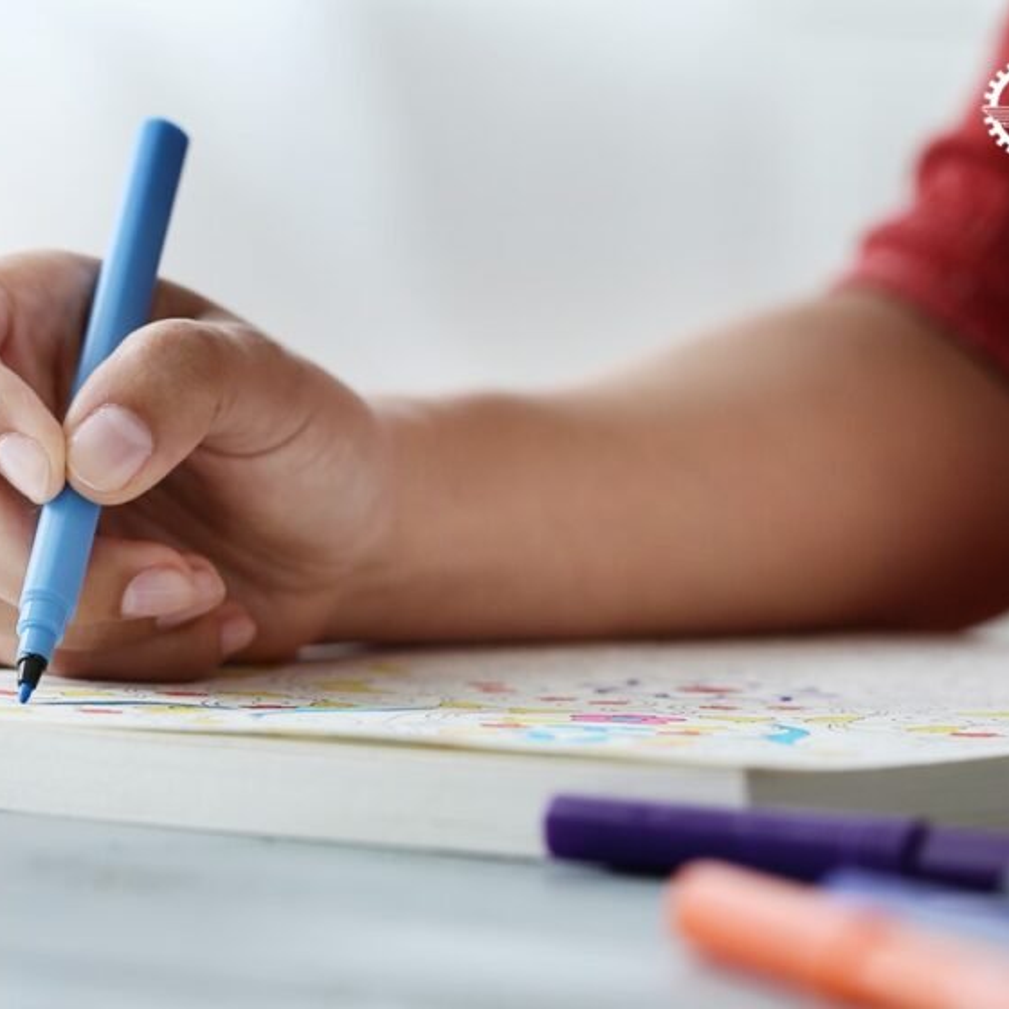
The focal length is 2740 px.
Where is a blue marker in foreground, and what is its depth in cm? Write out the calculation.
Position in the image: (99, 341)
Edge pixels: (22, 701), (161, 121)
Span in the image = √((161 - 22)² + (701 - 121)²) = 596 px
Real span ≈ 14.9 cm
Distance from the camera = focal length × real span / span in the image = 2740 × 14.9 / 596 = 68.5 cm
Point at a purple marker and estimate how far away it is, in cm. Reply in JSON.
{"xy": [781, 840], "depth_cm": 47.8}
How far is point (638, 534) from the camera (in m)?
0.848
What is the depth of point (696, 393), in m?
0.887
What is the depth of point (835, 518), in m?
0.886
